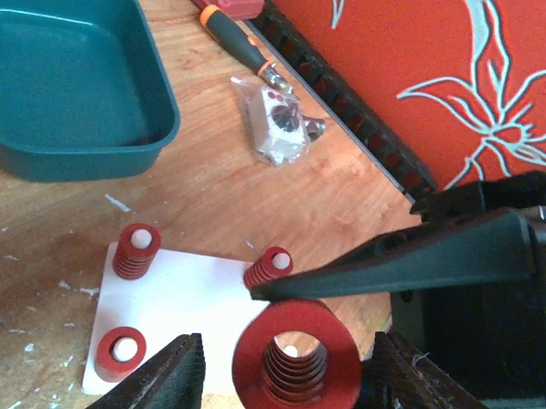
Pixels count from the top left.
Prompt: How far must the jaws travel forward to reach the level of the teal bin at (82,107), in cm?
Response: roughly 31.2 cm

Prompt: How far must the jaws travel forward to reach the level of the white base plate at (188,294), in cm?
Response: roughly 19.0 cm

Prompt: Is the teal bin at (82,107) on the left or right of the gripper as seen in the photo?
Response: left

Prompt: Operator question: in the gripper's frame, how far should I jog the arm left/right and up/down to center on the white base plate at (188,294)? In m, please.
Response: 0.090 m left; 0.125 m down

